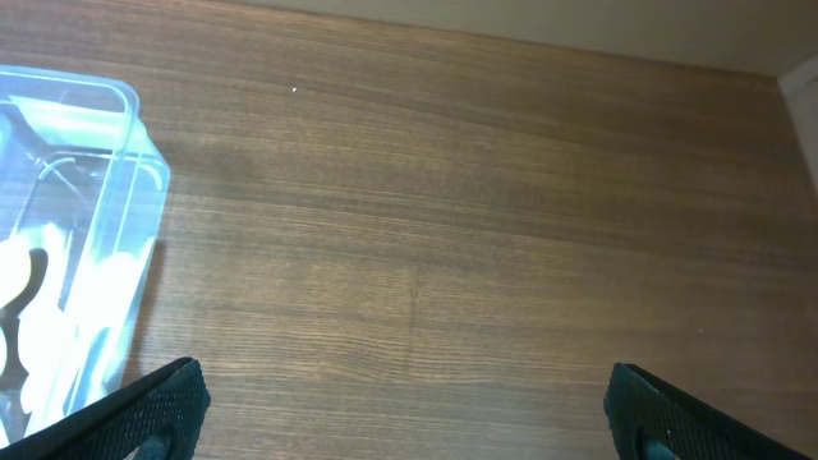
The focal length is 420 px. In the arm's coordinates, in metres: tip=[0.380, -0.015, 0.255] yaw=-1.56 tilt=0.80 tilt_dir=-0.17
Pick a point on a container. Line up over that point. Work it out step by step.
Container: at (83, 166)
Spot straight below the gripper: (346, 382)
Offset right in the image ≈ -0.241 m
Offset up in the image ≈ 0.178 m
Image right, in the arm's axes = (cos(yaw), sin(yaw)) = (cos(-1.56), sin(-1.56)) = (0.011, -1.000)
Image up, in the arm's axes = (-sin(yaw), cos(yaw)) = (1.000, 0.011)
Move = offset right × image right + offset up × image up = -0.241 × (0.011, -1.000) + 0.178 × (1.000, 0.011) = (0.175, 0.243) m
Goal = tip + move = (0.380, -0.015) + (0.175, 0.243) = (0.555, 0.228) m
Length of the move = √(0.175² + 0.243²) = 0.299 m
Already lined up (within 0.02 m)? 0.299 ≥ 0.02, so no
